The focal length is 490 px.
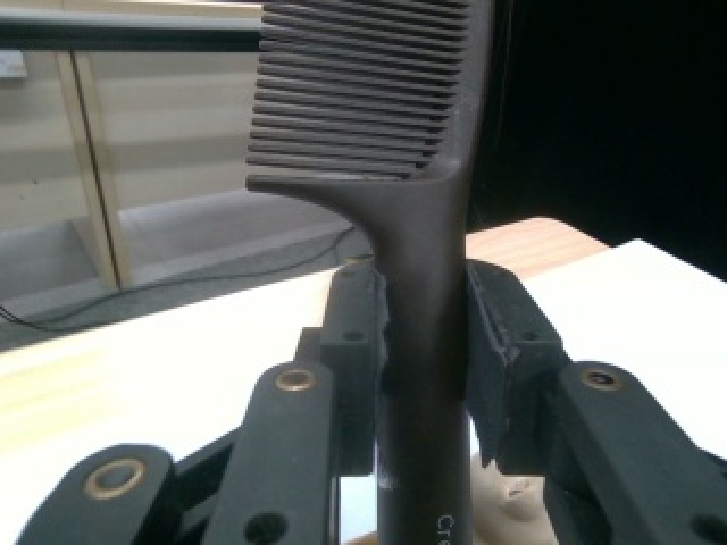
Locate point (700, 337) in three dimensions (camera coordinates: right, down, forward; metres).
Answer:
(0.237, 0.045, 0.339)

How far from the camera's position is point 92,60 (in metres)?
1.081

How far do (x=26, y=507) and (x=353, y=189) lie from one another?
0.207 m

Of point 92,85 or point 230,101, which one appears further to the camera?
point 230,101

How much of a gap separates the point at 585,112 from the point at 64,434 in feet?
3.863

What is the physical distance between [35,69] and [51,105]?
77 mm

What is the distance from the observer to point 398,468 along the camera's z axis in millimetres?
85

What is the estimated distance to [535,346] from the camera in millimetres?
72

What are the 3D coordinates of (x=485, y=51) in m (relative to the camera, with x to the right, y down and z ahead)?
(0.021, -0.038, 0.083)

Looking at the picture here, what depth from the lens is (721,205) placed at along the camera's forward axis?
2.960 feet

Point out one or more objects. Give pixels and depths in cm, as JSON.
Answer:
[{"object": "dark comb", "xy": [391, 126], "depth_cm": 8.4}]

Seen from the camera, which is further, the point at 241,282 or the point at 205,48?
the point at 241,282

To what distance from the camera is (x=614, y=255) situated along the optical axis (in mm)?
430

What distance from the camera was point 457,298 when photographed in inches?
3.33

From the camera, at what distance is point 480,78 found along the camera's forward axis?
0.273ft

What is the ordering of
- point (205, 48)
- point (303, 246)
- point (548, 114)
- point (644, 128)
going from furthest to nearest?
1. point (303, 246)
2. point (548, 114)
3. point (644, 128)
4. point (205, 48)

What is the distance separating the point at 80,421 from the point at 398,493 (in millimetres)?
231

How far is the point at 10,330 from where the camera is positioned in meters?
1.244
